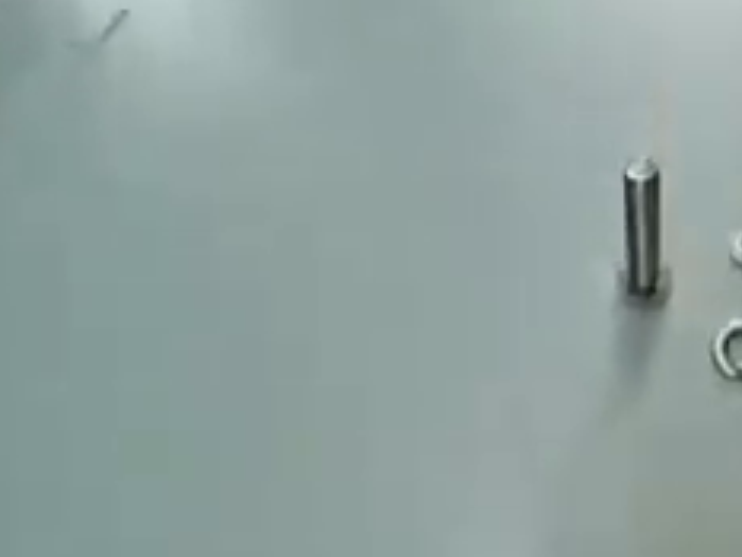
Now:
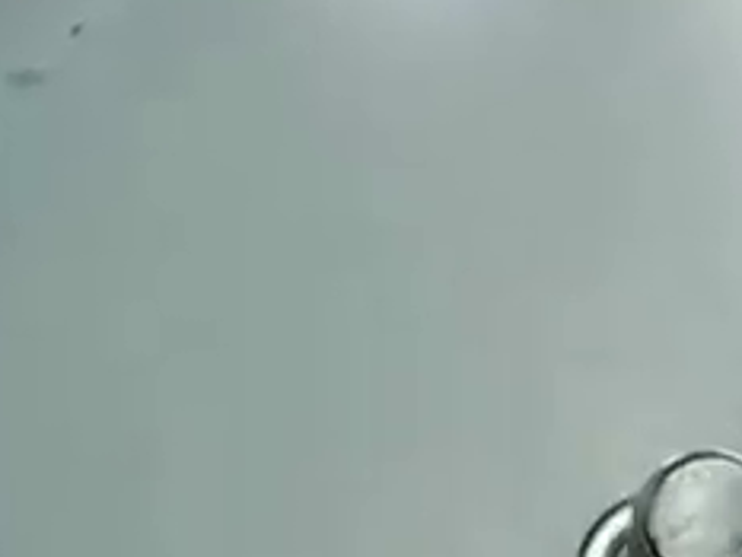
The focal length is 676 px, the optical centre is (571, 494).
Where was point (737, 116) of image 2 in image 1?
[476, 213]
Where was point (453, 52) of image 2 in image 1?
[237, 244]
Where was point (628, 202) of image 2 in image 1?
[409, 340]
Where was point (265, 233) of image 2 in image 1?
[157, 468]
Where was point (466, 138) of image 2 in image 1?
[272, 329]
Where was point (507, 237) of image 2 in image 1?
[330, 410]
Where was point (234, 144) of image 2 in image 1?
[103, 394]
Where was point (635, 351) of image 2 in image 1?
[450, 471]
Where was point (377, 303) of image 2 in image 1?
[258, 501]
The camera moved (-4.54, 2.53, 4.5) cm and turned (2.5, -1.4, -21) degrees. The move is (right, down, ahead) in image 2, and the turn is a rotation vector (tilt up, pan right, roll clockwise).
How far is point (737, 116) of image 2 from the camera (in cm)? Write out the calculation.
Same point in image 1: (476, 213)
Lens distortion: too large to triangulate
Estimated depth ≈ 18.9 cm
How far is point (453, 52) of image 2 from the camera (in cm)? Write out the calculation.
Same point in image 1: (237, 244)
Lens distortion: too large to triangulate
Estimated depth ≈ 20.3 cm
